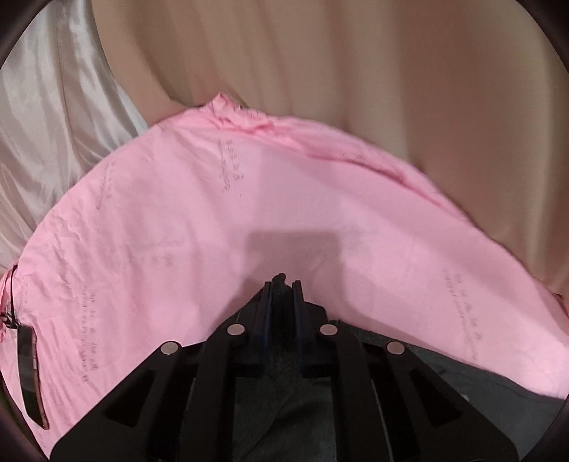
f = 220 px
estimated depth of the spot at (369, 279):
197mm
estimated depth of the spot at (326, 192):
253mm
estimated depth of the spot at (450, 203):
218mm
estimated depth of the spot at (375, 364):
64mm
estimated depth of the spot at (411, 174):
233mm
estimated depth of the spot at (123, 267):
191mm
